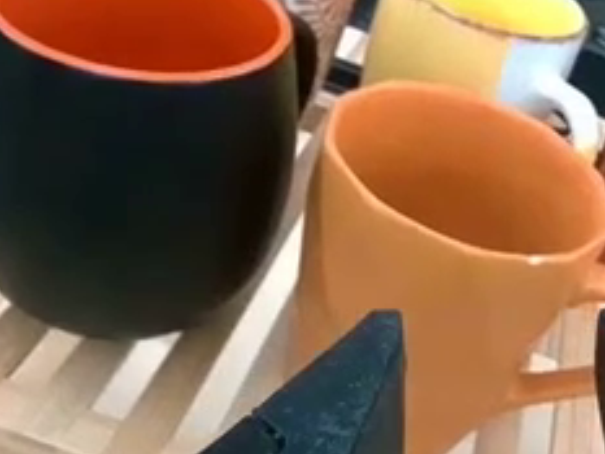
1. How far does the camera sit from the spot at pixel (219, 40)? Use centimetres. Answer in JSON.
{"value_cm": 28.4}
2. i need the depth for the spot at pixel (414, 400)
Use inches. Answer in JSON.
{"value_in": 9.9}
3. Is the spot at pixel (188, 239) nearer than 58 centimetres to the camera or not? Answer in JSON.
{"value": true}
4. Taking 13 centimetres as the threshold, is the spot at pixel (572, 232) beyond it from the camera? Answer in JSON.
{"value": true}
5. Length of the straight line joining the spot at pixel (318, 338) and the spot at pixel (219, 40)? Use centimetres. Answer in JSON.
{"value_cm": 10.4}
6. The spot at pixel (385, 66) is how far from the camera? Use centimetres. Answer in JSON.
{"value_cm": 34.4}
